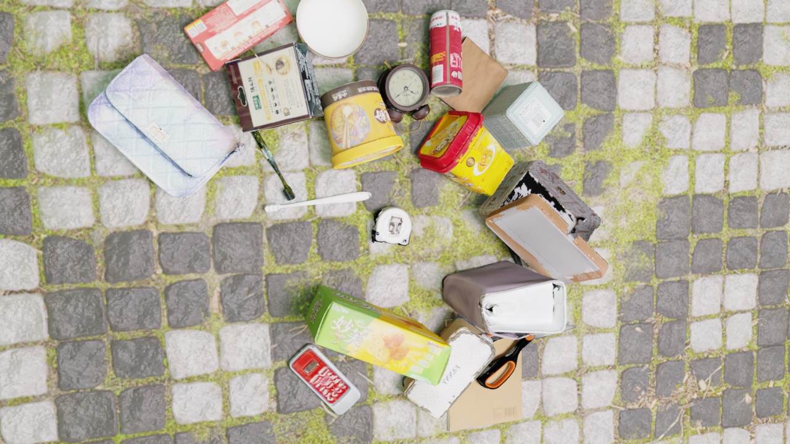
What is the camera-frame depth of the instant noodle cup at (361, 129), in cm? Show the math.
Edges: (347, 83), (370, 161)
Real span parallel to the image plane ≈ 13.0 cm
Apparent span = √((370 − 347)² + (161 − 83)²) = 81 px
Focal length ≈ 570 px
Distance from the camera = focal length × real span ÷ apparent span = 570 × 13.0 ÷ 81 = 91.5 cm
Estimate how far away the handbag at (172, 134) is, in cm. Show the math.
Edges: (110, 81), (213, 176)
Real span parallel to the image plane ≈ 21.1 cm
Apparent span = √((213 − 110)² + (176 − 81)²) = 140 px
Distance from the camera = focal length × real span ÷ apparent span = 570 × 21.1 ÷ 140 = 85.9 cm
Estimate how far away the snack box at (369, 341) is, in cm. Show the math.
Edges: (308, 309), (447, 363)
Real span parallel to the image plane ≈ 24.2 cm
Apparent span = √((447 − 308)² + (363 − 309)²) = 149 px
Distance from the camera = focal length × real span ÷ apparent span = 570 × 24.2 ÷ 149 = 92.6 cm
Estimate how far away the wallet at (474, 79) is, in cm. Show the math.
Edges: (487, 54), (450, 107)
Real span parallel to the image plane ≈ 11.3 cm
Apparent span = √((487 − 450)² + (107 − 54)²) = 65 px
Distance from the camera = focal length × real span ÷ apparent span = 570 × 11.3 ÷ 65 = 99.1 cm
